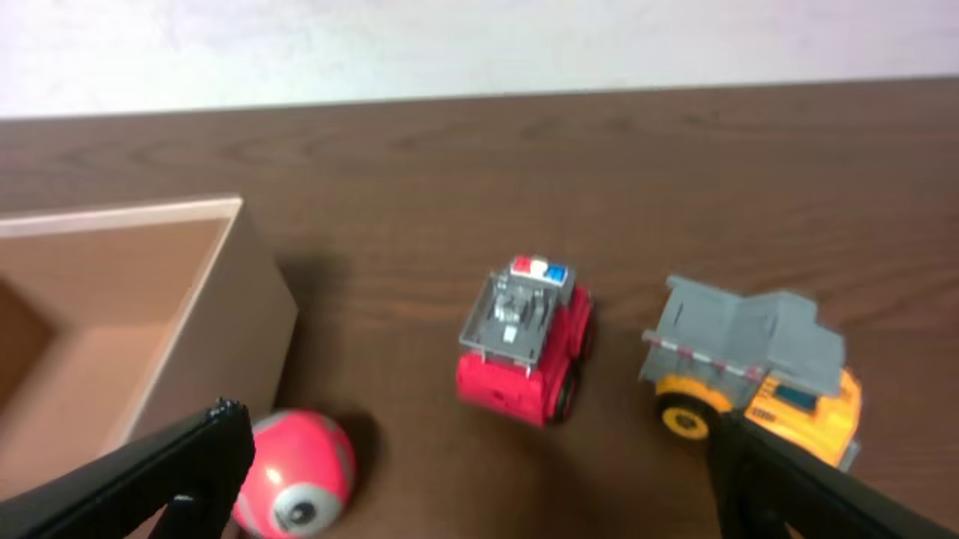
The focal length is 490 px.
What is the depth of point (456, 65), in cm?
54.6
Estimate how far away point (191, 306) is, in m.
0.225
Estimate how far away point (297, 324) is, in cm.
34.5
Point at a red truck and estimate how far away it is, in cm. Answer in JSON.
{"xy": [528, 330], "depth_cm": 22.7}
